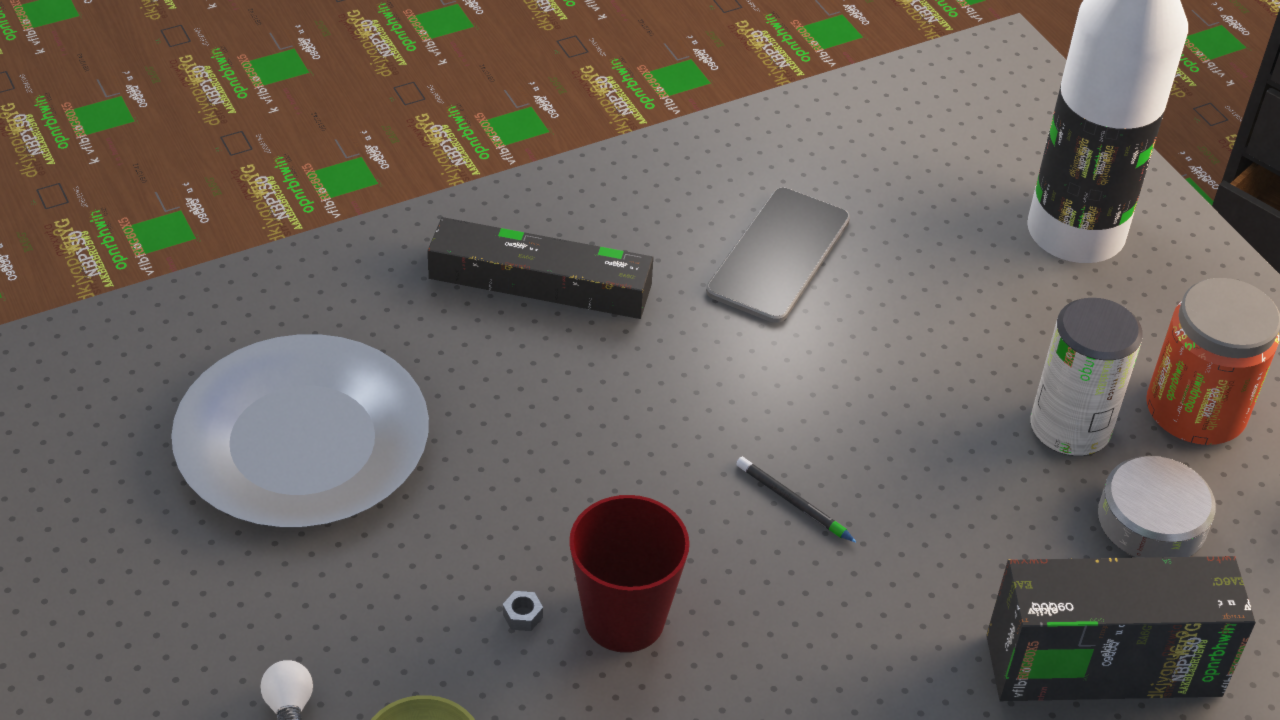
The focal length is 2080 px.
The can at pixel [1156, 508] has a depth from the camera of 159 centimeters.
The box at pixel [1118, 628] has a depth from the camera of 145 centimeters.
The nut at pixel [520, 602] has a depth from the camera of 154 centimeters.
